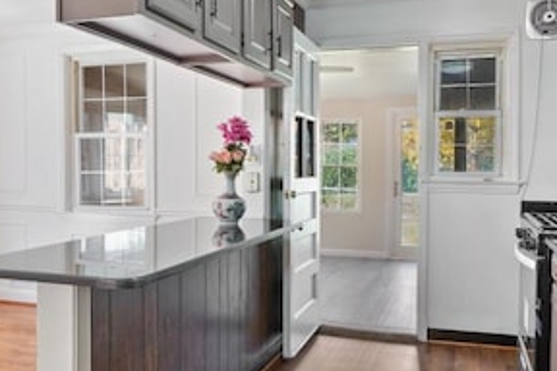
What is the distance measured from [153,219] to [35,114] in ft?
5.16

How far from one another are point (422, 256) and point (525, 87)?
4.64 ft

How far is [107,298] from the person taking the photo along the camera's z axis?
6.28 feet

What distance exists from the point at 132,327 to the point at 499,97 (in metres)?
3.18

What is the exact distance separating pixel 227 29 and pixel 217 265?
3.84 ft

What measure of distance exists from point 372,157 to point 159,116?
4023 millimetres

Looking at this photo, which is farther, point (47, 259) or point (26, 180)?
point (26, 180)

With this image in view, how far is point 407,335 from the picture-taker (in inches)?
159

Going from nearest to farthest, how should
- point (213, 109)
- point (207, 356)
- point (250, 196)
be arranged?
point (207, 356)
point (250, 196)
point (213, 109)

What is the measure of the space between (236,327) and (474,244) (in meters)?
1.95

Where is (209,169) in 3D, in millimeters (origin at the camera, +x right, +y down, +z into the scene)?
(-553, -129, 4396)

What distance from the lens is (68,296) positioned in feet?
5.58

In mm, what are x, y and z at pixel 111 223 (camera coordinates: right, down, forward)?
(-1483, 343, 4818)

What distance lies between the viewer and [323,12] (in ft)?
14.1

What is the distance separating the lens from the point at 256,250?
10.9 ft

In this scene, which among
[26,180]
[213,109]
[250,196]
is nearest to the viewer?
[250,196]

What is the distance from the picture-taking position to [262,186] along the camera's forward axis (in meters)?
3.54

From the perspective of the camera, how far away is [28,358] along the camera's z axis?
12.0 ft

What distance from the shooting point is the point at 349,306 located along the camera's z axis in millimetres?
5048

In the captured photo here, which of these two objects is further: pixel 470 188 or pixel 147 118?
pixel 147 118

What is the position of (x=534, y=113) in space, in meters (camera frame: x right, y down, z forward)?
(1.82, -0.51, 3.73)

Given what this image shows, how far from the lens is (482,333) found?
3871mm

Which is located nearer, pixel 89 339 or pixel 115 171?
pixel 89 339
